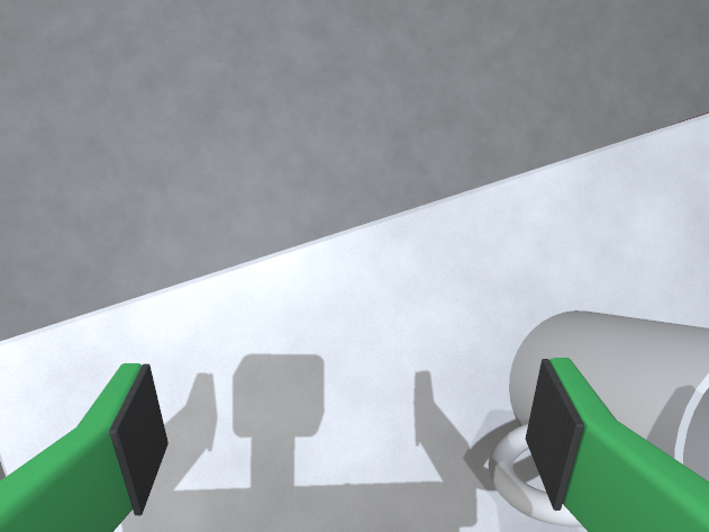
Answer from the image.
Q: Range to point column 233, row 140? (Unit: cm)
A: ~110 cm
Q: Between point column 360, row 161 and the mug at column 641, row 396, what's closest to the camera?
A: The mug at column 641, row 396
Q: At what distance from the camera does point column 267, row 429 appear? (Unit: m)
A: ~0.24 m
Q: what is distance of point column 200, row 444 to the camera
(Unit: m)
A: ~0.24 m
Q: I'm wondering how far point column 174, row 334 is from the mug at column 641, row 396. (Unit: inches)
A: ~7 in
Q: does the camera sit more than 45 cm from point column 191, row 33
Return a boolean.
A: True
